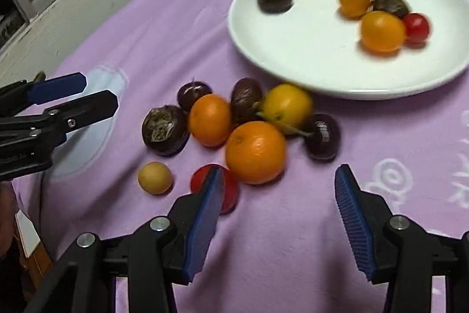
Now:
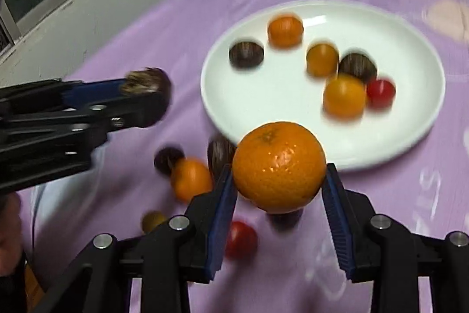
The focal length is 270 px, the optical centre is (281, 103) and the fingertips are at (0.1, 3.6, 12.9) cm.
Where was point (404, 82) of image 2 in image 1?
[438, 24]
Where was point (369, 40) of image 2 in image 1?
out of view
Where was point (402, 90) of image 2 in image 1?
[438, 28]
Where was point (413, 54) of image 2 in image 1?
out of view
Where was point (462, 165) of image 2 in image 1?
out of view
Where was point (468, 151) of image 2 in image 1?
out of view
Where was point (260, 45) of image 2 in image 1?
out of view
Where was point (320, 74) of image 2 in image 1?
[352, 14]
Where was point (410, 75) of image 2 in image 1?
[444, 18]
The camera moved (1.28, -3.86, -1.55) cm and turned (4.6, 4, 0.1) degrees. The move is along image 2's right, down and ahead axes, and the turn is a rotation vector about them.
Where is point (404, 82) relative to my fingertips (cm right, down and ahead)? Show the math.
Same point in image 1: (438, 24)
Lens distortion: too large to triangulate
Depth ≈ 27.2 cm
Right of the camera ≈ 13.3 cm
Down from the camera ≈ -2.3 cm
From the fingertips = (right, down, depth) - fingertips = (13.3, -2.3, 27.2) - (0.1, 3.6, 12.9) = (13.2, -5.9, 14.3) cm
Would closing now pinch that exact spot? no
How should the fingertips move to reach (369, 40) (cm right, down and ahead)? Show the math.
Same point in image 1: out of view, so can't triangulate
Depth ≈ 32.5 cm
Right of the camera ≈ 11.2 cm
Down from the camera ≈ -8.1 cm
From the fingertips = (right, down, depth) - fingertips = (11.2, -8.1, 32.5) - (0.1, 3.6, 12.9) = (11.1, -11.7, 19.6) cm
Would closing now pinch that exact spot? no
